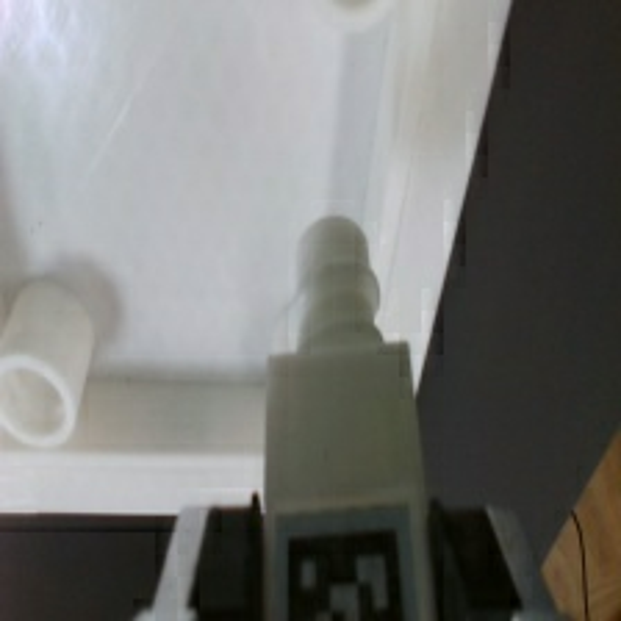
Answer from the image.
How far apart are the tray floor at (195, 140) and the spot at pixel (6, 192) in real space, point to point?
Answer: 7.4 cm
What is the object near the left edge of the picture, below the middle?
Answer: It is a short, hollow white tube with its open end facing the camera.
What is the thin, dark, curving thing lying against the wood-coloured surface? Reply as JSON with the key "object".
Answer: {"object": "cable"}
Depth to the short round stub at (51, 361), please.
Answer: 17.4 cm
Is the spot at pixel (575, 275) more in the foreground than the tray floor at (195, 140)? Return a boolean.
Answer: false
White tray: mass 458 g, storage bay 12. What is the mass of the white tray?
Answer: The white tray has a mass of 458 g.
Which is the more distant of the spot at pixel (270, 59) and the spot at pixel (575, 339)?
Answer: the spot at pixel (575, 339)
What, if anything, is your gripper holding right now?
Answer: It is holding a pale block-shaped piece with a ridged, rounded tip.
